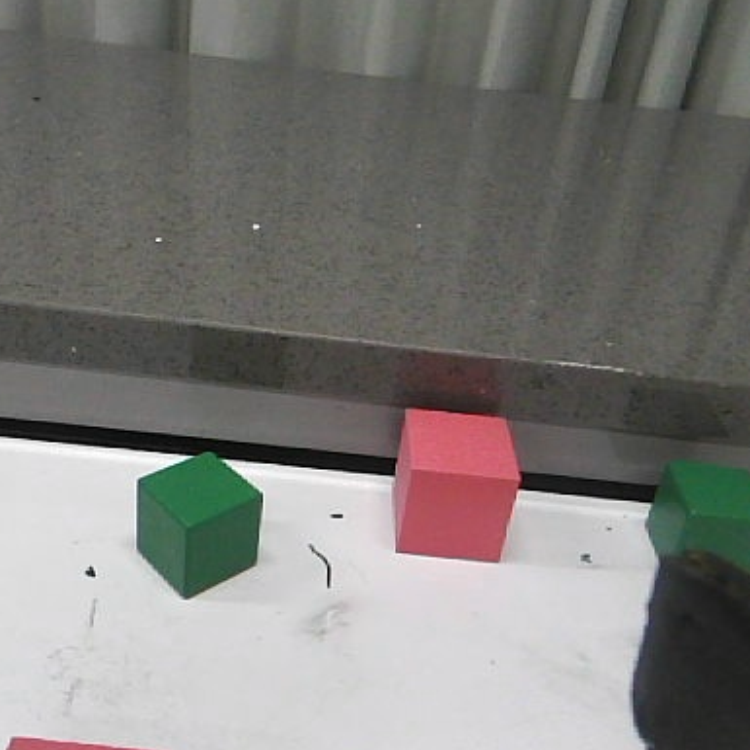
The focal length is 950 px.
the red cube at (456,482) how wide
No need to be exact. Approximately 66 mm.
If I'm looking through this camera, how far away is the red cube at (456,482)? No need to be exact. Approximately 509 mm.
